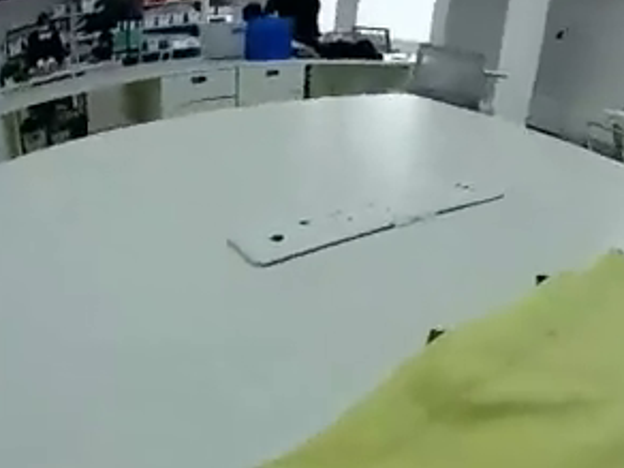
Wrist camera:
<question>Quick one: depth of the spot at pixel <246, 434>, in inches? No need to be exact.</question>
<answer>Approximately 7 inches</answer>
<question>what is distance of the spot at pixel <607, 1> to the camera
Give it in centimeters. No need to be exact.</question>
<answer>Approximately 358 centimeters</answer>
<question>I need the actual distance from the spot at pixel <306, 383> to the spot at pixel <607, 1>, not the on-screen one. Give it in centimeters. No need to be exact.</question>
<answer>Approximately 522 centimeters</answer>
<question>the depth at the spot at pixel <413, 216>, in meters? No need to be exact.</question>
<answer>Approximately 0.38 meters</answer>
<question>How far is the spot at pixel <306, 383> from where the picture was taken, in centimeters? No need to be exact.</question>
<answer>Approximately 21 centimeters</answer>
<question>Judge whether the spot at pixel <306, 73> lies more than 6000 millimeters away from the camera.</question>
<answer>No</answer>
